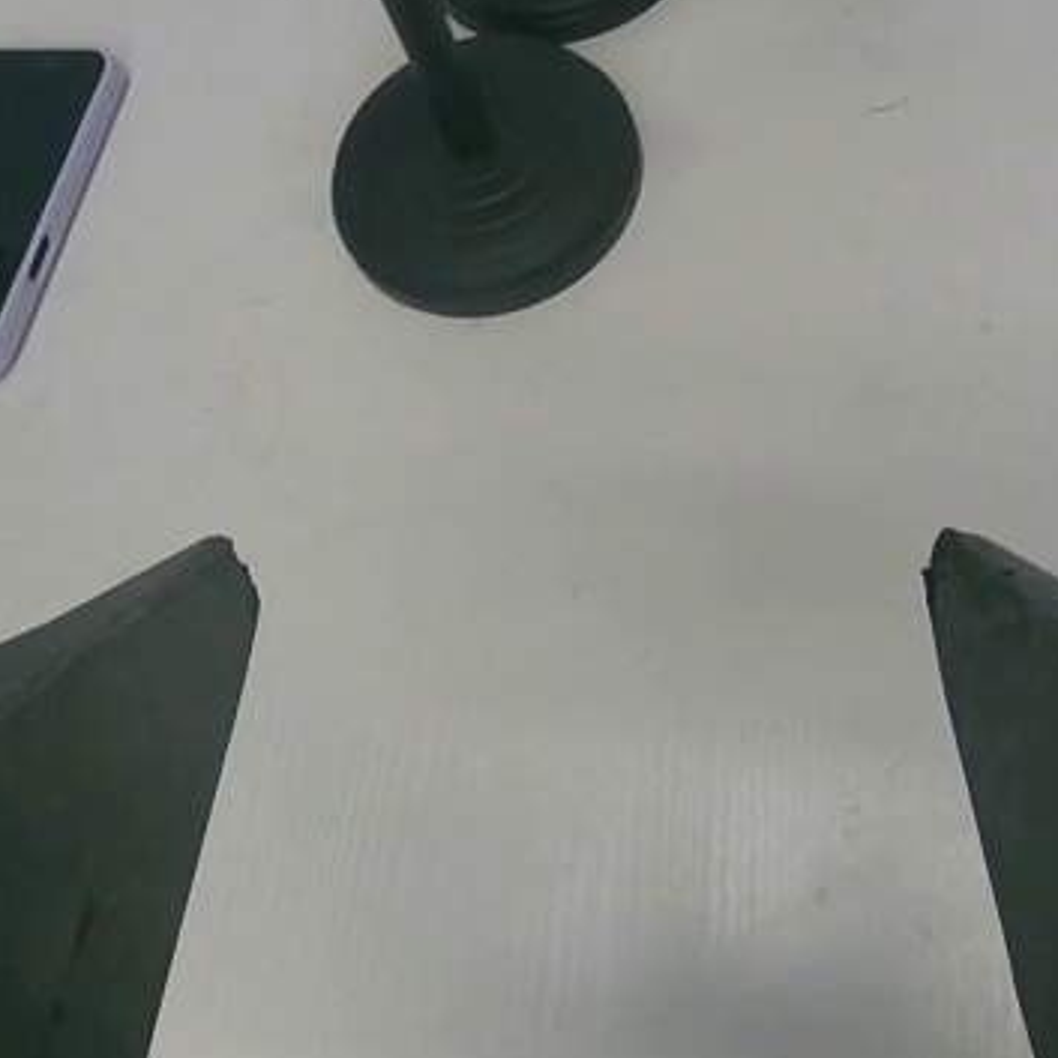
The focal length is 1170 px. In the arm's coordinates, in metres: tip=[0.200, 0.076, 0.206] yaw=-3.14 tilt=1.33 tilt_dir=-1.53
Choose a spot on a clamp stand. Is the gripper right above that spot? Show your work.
Clamp stand: pixel (493, 160)
Spot straight below the gripper: (719, 785)
Error right in the image ≈ -0.067 m
Error up in the image ≈ 0.204 m
Image right, in the arm's axes = (cos(yaw), sin(yaw)) = (cos(-3.14), sin(-3.14)) = (-1.000, -0.002)
Image up, in the arm's axes = (-sin(yaw), cos(yaw)) = (0.002, -1.000)
Move = error right × image right + error up × image up = -0.067 × (-1.000, -0.002) + 0.204 × (0.002, -1.000) = (0.067, -0.204) m
New position = tip + move = (0.200, 0.076) + (0.067, -0.204) = (0.267, -0.128) m
Distance to move = √(0.067² + (-0.204)²) = 0.215 m
Lined up (within 0.02 m)? 0.215 ≥ 0.02, so no
